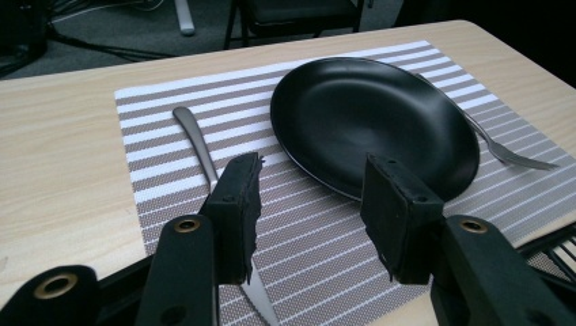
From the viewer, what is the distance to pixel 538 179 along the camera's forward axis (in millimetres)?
307

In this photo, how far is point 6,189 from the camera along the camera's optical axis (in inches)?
9.30

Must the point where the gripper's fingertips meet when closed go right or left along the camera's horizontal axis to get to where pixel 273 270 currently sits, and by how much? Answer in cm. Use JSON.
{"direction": "left", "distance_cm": 2.0}

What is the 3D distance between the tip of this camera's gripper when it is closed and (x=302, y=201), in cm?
14.7

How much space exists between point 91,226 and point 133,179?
0.157 ft

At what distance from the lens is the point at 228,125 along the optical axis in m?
0.305

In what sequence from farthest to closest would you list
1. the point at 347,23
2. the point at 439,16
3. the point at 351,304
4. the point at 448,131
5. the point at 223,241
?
1. the point at 439,16
2. the point at 347,23
3. the point at 448,131
4. the point at 351,304
5. the point at 223,241

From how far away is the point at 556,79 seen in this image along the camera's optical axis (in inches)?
17.07

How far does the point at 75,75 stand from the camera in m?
0.326

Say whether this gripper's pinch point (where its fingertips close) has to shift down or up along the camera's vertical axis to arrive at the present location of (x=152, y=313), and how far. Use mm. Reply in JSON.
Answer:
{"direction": "down", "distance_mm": 17}

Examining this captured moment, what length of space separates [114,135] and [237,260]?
261 mm

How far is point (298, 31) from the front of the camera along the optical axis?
3.127 feet

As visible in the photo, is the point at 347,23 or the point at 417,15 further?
the point at 417,15

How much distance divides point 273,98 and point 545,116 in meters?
0.354

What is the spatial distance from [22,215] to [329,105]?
0.948 feet

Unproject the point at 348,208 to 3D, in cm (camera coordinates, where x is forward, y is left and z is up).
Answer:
(25.9, -5.3, -4.0)

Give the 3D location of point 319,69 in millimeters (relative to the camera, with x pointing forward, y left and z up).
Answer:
(341, -37, 108)

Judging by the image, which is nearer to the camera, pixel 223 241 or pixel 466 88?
pixel 223 241

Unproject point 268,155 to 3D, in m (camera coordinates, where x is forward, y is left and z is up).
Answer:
(0.286, 0.019, 0.007)

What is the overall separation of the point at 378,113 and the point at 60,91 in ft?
1.121

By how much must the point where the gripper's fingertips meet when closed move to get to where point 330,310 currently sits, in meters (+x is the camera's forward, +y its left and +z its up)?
(0.094, -0.021, -0.096)

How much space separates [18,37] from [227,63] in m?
1.413

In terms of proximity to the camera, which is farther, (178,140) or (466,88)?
(466,88)

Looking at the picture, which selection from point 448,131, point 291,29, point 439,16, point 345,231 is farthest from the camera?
point 439,16

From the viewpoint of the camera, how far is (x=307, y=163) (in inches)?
10.27

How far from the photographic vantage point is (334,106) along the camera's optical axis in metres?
0.326

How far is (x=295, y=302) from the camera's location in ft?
0.684
